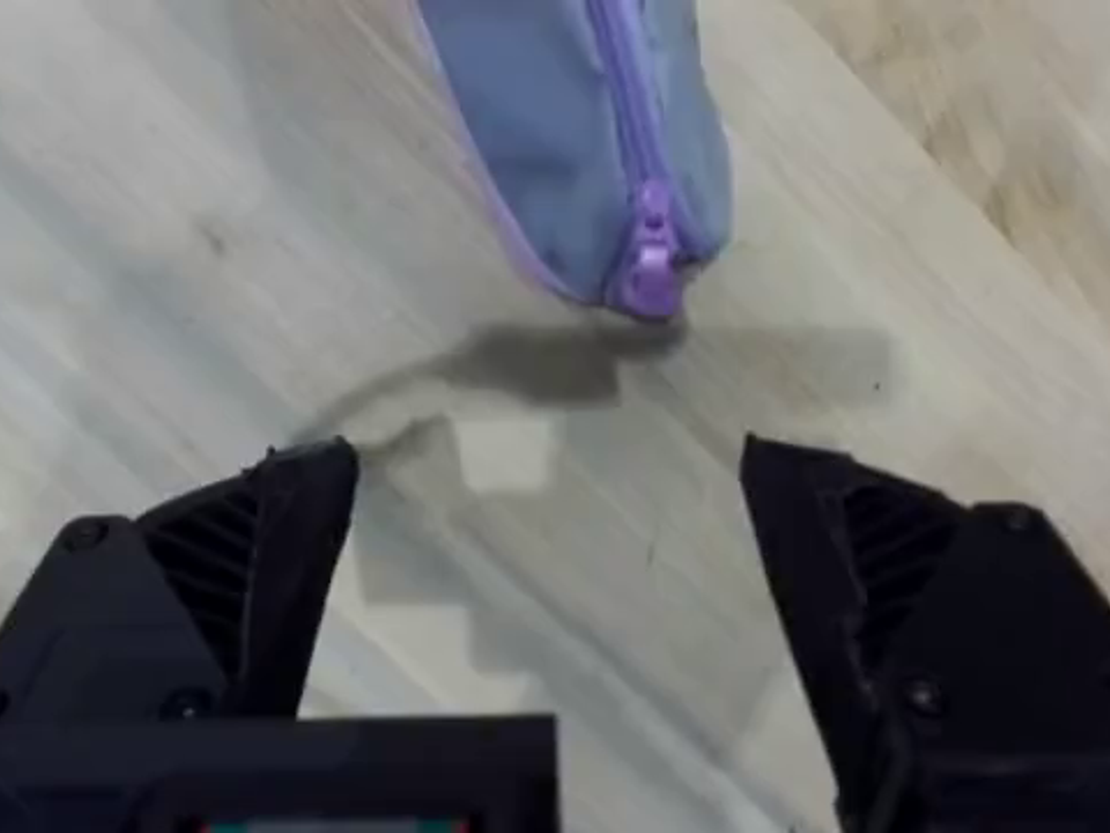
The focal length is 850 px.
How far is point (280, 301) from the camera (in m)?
0.317
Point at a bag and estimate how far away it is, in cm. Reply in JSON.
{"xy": [572, 72], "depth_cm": 23.5}
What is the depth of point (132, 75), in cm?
30.6
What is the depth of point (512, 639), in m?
0.334
